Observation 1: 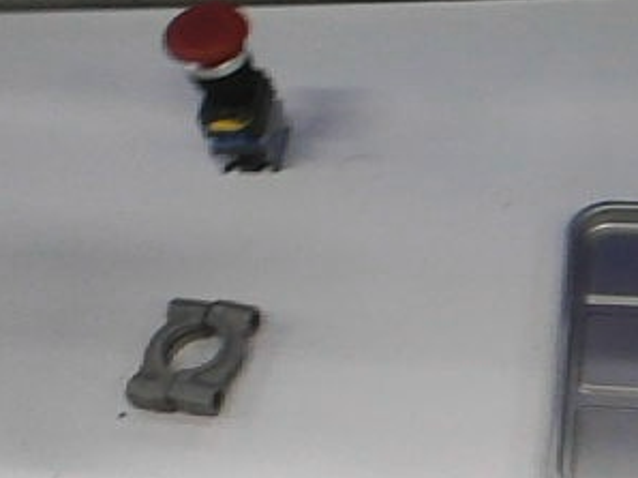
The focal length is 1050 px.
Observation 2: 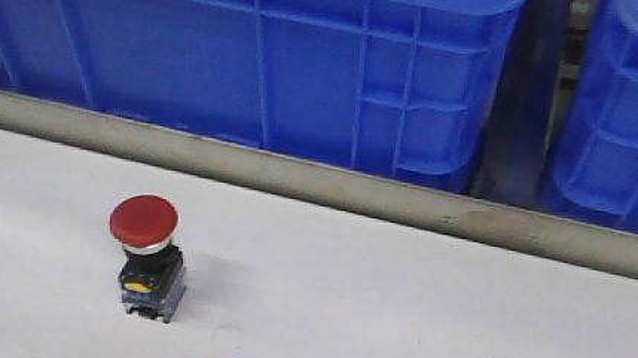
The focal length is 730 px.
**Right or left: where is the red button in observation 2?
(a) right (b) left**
(b) left

